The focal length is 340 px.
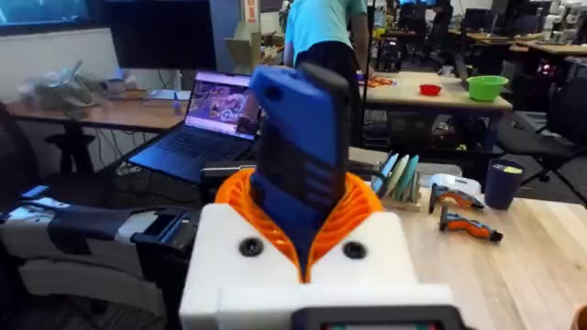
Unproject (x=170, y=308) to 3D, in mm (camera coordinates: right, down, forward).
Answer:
(-144, 168, 378)

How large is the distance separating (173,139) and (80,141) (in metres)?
1.161

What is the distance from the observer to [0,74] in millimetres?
1893

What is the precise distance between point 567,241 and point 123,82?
7.098ft

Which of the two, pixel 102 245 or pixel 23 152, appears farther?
pixel 23 152

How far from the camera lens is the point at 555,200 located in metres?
2.598

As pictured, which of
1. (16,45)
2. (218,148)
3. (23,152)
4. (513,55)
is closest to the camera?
(218,148)

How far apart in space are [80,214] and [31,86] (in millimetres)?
1937

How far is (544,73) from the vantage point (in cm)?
442.1

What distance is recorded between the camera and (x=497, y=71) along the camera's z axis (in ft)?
16.781

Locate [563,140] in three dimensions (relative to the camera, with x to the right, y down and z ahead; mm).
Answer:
(2202, -158, 2771)

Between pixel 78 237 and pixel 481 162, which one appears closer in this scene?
pixel 78 237

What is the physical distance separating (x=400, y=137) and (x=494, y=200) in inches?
84.30

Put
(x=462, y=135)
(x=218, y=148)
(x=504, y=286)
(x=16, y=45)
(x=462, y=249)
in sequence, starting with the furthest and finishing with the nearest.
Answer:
(x=462, y=135) > (x=16, y=45) > (x=218, y=148) > (x=462, y=249) > (x=504, y=286)

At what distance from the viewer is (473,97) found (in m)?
2.153

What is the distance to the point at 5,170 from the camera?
1548 millimetres

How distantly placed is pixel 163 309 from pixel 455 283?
46.6 centimetres

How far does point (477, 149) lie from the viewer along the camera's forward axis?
8.185 ft

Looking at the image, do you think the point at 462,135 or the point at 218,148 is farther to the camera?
the point at 462,135

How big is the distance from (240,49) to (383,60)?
5.911ft

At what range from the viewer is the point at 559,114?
8.225 feet

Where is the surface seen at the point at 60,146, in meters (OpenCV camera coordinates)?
(-1.327, -0.076, 1.872)

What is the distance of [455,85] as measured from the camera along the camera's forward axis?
2450 mm
